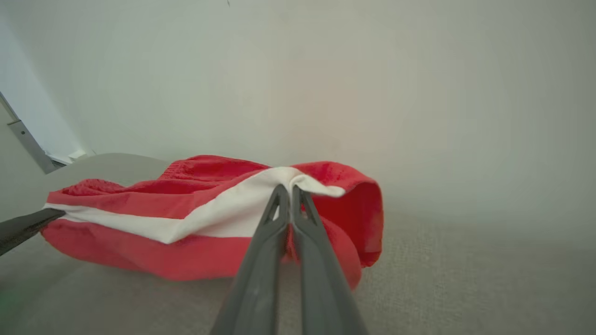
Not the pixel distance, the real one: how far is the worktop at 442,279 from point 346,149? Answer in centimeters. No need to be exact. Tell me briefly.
The worktop at 442,279 and point 346,149 are 28 cm apart.
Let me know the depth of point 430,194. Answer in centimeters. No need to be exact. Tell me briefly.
The camera's distance to point 430,194 comes out to 40 cm.
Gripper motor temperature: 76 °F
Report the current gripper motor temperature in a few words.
76 °F
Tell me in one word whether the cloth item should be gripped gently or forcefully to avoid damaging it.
Gently
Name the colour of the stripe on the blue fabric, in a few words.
The fabric is red, with a white stripe.
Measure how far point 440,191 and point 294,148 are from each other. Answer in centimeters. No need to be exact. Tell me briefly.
From point 440,191 to point 294,148 it is 28 cm.
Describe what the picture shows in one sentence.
A red fabric item with a white stripe is held by dark grippers above a grey surface, with a pale wall behind it.
